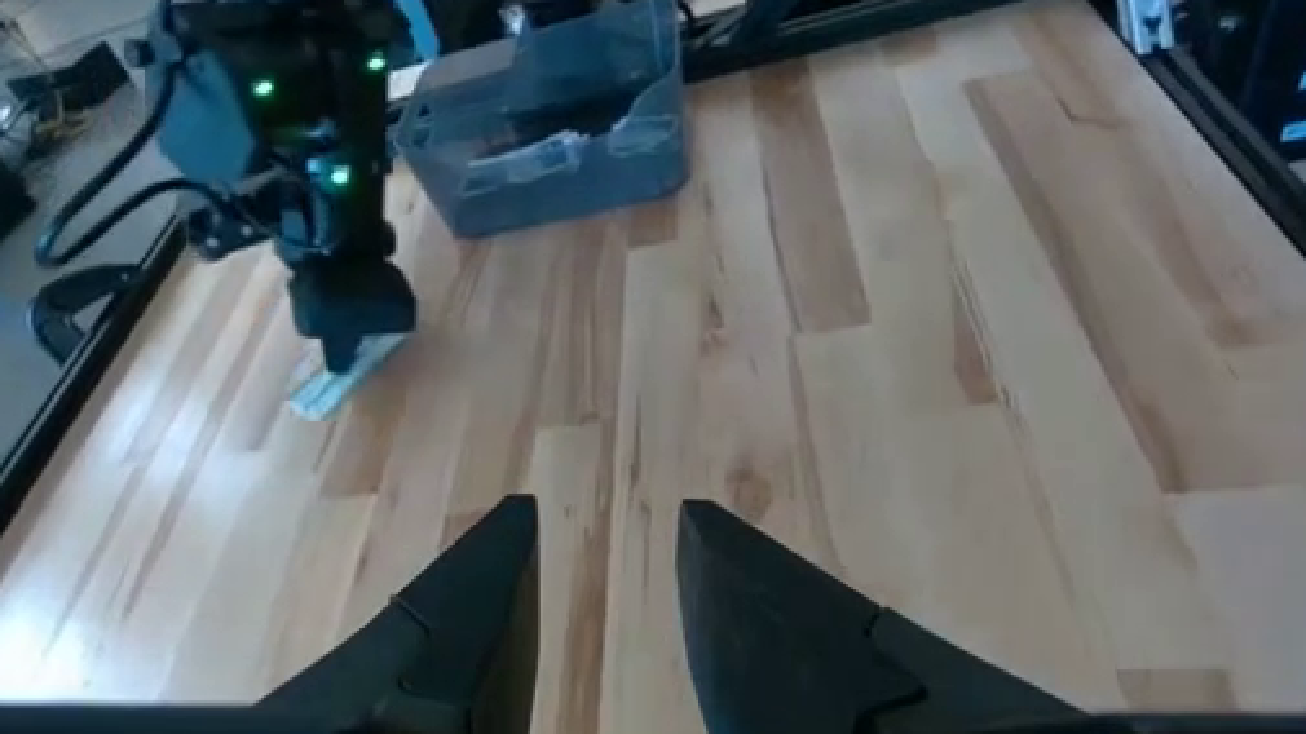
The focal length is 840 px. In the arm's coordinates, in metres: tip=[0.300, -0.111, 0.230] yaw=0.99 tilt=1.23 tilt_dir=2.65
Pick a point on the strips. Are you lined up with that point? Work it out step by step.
Strips: at (327, 391)
Going straight down, the gripper lands: below the picture
Gap right in the picture: about -0.203 m
Gap up in the picture: about 0.329 m
Picture right, in the arm's axes = (cos(yaw), sin(yaw)) = (cos(0.99), sin(0.99)) = (0.549, 0.836)
Picture up, in the arm's axes = (-sin(yaw), cos(yaw)) = (-0.836, 0.549)
Move = gap right * picture right + gap up * picture up = -0.203 * (0.549, 0.836) + 0.329 * (-0.836, 0.549) = (-0.386, 0.011) m
New position = tip + move = (0.300, -0.111) + (-0.386, 0.011) = (-0.086, -0.100) m
Distance to move = sqrt((-0.386)^2 + 0.011^2) = 0.386 m
Lined up (within 0.02 m)? 0.386 >= 0.02, so no
